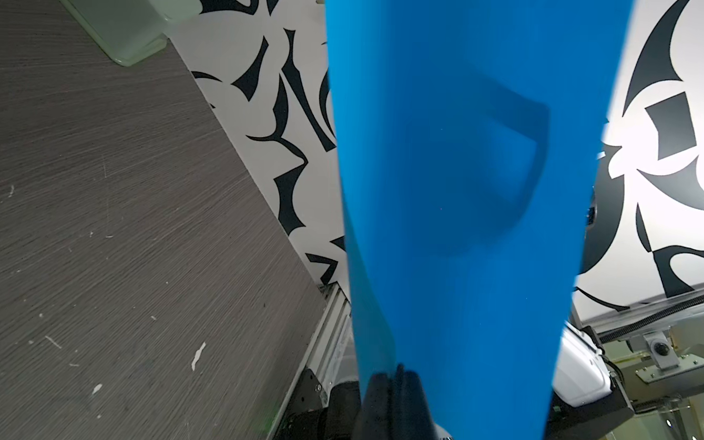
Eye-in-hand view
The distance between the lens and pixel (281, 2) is 61 centimetres.
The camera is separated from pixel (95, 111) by 46 centimetres.
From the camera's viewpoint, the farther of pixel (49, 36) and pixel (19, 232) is pixel (49, 36).
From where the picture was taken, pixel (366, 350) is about 11 centimetres away.
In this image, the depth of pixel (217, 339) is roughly 51 centimetres.
